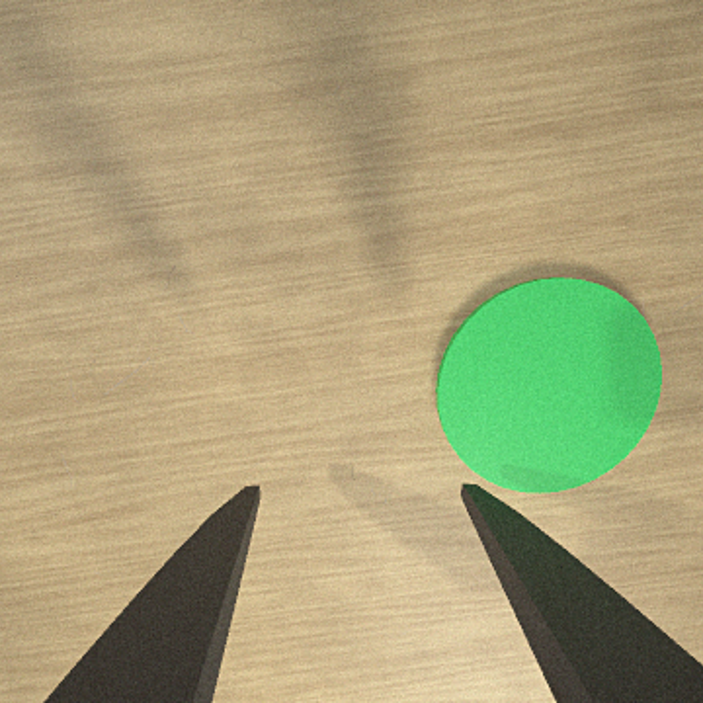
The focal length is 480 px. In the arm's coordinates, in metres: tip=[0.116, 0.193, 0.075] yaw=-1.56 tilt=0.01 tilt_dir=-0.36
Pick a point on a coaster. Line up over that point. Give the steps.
Coaster: at (549, 385)
Going straight down, the gripper lands at: (354, 440)
Error right in the image ~ 0.075 m
Error up in the image ~ 0.023 m
Image right, in the arm's axes = (cos(yaw), sin(yaw)) = (cos(-1.56), sin(-1.56)) = (0.011, -1.000)
Image up, in the arm's axes = (-sin(yaw), cos(yaw)) = (1.000, 0.011)
Move = error right * image right + error up * image up = 0.075 * (0.011, -1.000) + 0.023 * (1.000, 0.011) = (0.024, -0.075) m
New position = tip + move = (0.116, 0.193) + (0.024, -0.075) = (0.140, 0.118) m
Length of the move = sqrt(0.024**2 + (-0.075)**2) = 0.079 m
Lined up to begin with (within 0.02 m)? 0.079 >= 0.02, so no
